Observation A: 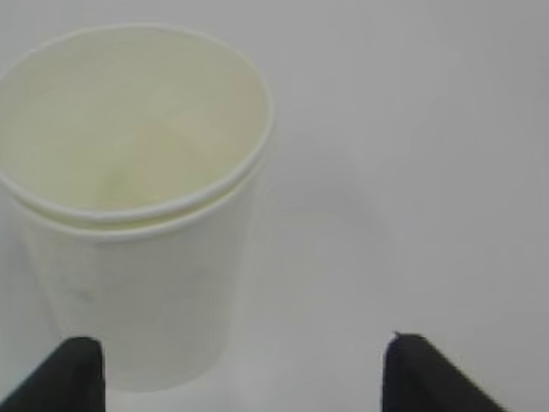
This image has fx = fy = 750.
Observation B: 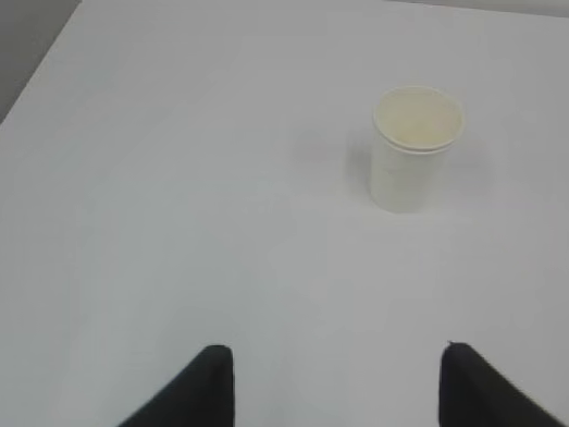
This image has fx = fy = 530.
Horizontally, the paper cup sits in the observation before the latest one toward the left.
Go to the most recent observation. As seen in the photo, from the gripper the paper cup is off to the right.
